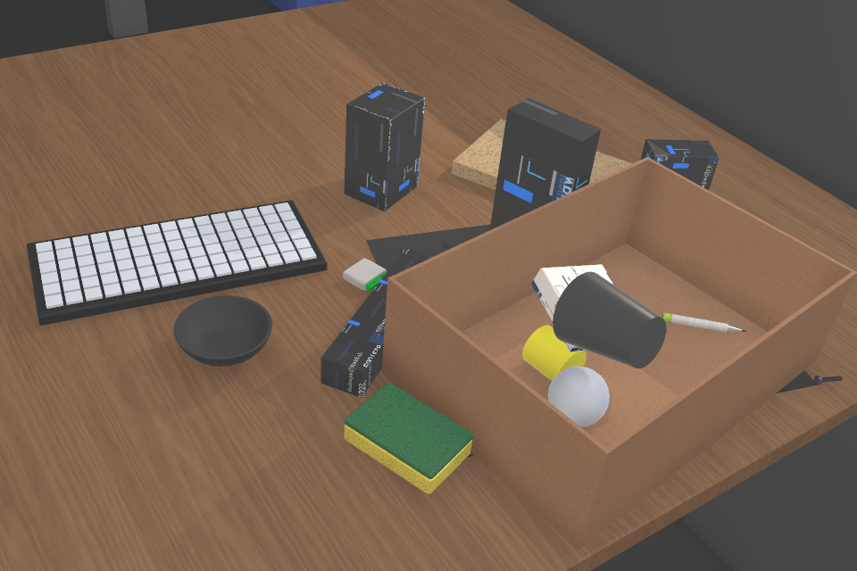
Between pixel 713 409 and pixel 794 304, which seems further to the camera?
pixel 794 304

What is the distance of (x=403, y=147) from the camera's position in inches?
43.43

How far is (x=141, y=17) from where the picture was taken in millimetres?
3122

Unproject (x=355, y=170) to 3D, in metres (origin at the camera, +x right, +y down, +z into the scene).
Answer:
(-0.089, -0.140, 1.118)

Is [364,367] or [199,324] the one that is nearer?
[364,367]

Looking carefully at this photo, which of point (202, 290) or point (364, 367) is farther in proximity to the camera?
point (202, 290)

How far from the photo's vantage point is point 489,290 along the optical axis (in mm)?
953

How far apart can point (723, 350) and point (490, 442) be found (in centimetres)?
31.4

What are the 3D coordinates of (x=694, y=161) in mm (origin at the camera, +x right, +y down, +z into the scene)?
(320, -149, 1108)

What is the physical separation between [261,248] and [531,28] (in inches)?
31.40

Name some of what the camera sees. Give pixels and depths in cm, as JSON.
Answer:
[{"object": "keyboard", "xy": [170, 260], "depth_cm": 99.2}, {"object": "ball", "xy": [579, 394], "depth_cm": 83.0}]

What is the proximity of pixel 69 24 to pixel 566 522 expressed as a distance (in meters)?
2.978

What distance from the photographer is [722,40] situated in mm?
1319

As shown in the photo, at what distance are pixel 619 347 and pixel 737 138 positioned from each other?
2.255 ft

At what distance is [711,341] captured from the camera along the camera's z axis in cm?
97.9

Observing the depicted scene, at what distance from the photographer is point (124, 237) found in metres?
1.018

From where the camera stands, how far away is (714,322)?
0.990m

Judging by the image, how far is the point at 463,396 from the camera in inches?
31.83
